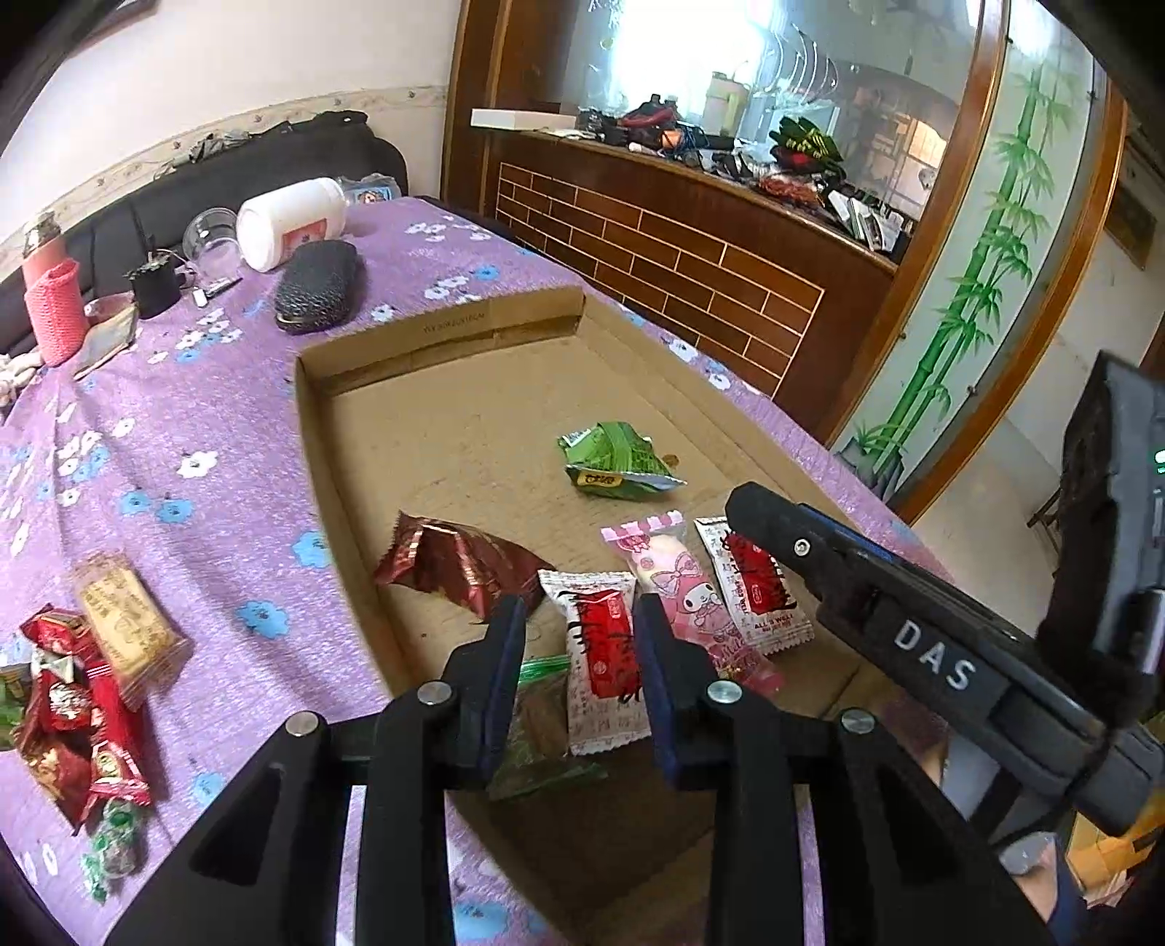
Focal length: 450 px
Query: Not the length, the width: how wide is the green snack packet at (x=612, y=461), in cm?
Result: 4.1 centimeters
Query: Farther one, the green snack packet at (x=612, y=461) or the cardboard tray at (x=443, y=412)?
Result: The cardboard tray
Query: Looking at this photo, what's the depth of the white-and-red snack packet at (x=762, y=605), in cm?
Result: 18.5 centimeters
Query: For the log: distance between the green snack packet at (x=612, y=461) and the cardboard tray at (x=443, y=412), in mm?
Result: 108 millimeters
